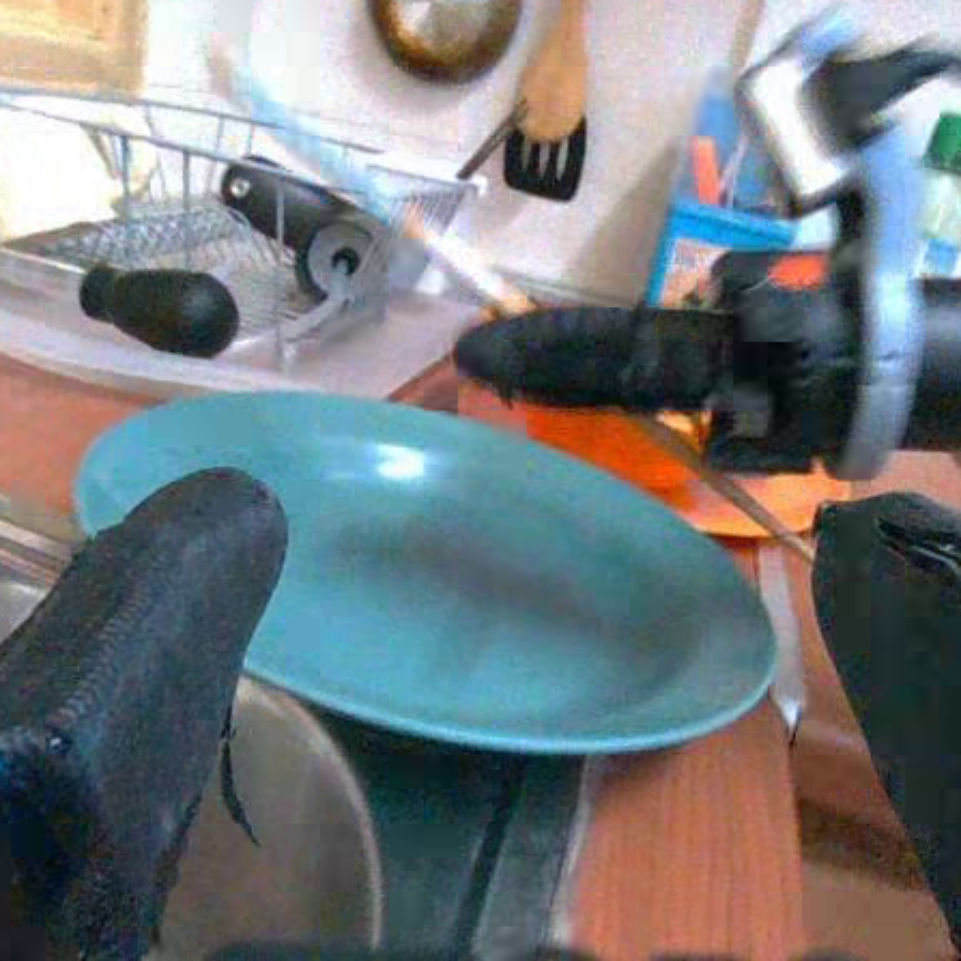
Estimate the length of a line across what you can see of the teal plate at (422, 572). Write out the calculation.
Physical span ≈ 21.8 cm
Opposite edges: (80, 470), (770, 677)
Span in the image = sqrt((770 - 80)^2 + (677 - 470)^2) = 720 px
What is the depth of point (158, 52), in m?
0.709
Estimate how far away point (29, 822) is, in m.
0.058
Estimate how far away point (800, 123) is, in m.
0.209
